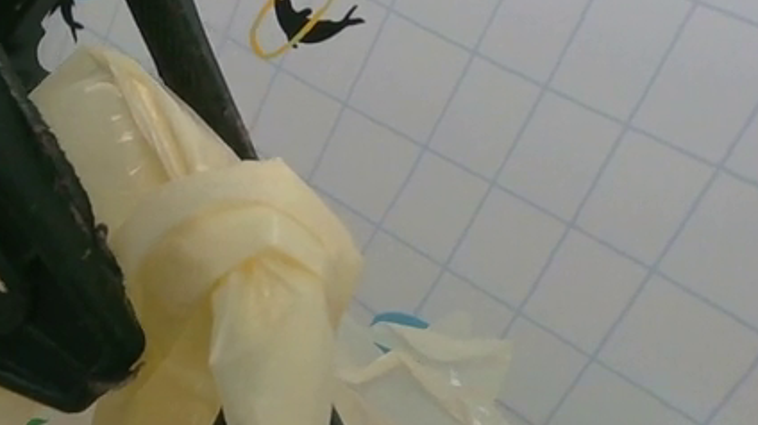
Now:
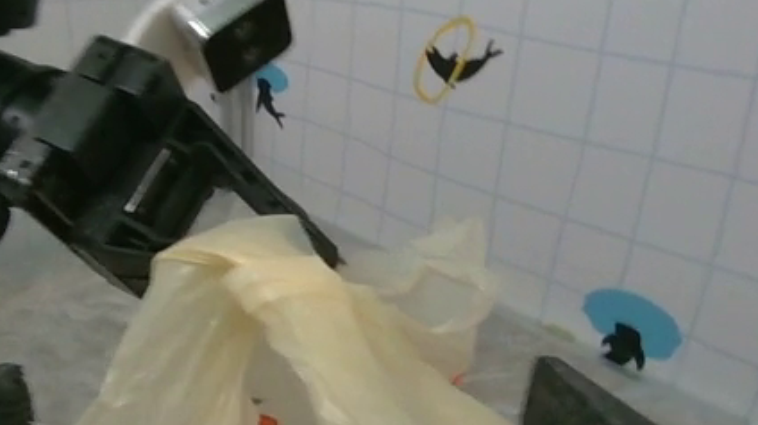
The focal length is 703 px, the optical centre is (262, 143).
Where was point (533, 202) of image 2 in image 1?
[348, 201]
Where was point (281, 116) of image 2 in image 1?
[78, 28]
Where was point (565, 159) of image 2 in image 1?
[398, 162]
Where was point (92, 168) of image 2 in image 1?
moved
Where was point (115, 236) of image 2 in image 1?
moved
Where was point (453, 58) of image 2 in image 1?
[305, 13]
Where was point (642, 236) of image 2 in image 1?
[456, 265]
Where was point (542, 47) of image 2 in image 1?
[410, 29]
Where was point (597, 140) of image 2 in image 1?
[440, 149]
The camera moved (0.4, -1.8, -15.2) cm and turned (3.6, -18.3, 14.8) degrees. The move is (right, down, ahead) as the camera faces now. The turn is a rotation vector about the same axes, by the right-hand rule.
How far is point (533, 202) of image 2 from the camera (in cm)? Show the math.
Match in image 1: (348, 201)
Lens distortion: small
Corrected for the turn = (348, 201) rotated by (-3.6, 18.3, -14.8) degrees = (613, 196)
Disparity in x = 613 - 533 = 80 px
Pixels from centre = 613 - 262 = 351 px
Depth = (focal length * move right - pixels from centre * move ahead) / disparity = (703 * 0.4 - 351 * (-15.2)) / 80 = (281.2 - (-5335.2)) / 80 = 5616.4 / 80 = 70.2 cm
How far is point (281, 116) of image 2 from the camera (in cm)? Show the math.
Match in image 1: (78, 28)
Lens distortion: small
Corrected for the turn = (78, 28) rotated by (-3.6, 18.3, -14.8) degrees = (288, 96)
Disparity in y = 96 - 116 = -20 px
Pixels from centre = 96 - 143 = -47 px
Depth = (focal length * move down - pixels from centre * move ahead) / disparity = (703 * (-1.8) - (-47) * (-15.2)) / (-20) = (-1265.4 - 714.4) / (-20) = -1979.8 / (-20) = 99.0 cm
